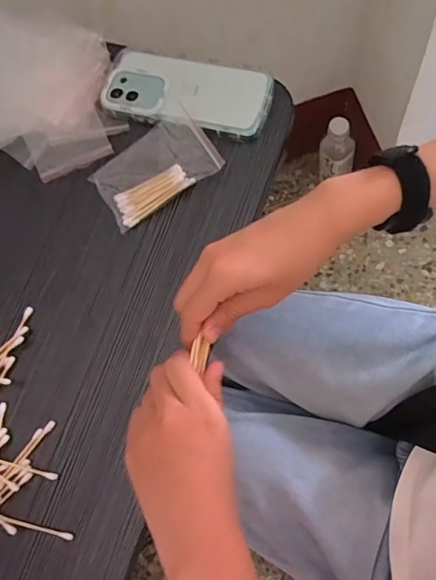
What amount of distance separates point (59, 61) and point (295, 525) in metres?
0.513

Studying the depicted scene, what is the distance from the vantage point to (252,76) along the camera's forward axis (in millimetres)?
445

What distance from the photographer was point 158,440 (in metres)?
0.257

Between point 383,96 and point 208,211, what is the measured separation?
48.9 cm

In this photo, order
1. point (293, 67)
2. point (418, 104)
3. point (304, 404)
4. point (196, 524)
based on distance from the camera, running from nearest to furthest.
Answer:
point (196, 524)
point (304, 404)
point (418, 104)
point (293, 67)

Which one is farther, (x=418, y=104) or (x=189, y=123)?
(x=418, y=104)

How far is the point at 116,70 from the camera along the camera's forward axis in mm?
477

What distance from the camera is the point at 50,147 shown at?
46.8cm

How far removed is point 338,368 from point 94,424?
226 mm

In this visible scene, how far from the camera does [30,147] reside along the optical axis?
0.472 metres

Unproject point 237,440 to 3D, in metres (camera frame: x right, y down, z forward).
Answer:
(0.020, 0.141, 0.372)

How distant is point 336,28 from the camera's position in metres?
0.670

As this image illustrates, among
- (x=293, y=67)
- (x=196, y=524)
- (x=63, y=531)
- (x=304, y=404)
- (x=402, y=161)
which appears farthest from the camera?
(x=293, y=67)

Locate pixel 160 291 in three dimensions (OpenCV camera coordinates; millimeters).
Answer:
(-50, 5, 405)

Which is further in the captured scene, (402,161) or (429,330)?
(429,330)

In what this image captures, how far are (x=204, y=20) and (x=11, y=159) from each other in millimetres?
379

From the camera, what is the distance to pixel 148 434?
265 millimetres

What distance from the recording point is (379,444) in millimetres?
411

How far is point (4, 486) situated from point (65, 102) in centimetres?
36.7

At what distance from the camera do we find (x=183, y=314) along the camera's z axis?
11.54 inches

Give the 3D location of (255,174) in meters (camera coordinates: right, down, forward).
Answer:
(0.042, -0.114, 0.438)

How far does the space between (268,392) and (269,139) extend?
260mm

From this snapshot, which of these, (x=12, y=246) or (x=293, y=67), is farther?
(x=293, y=67)
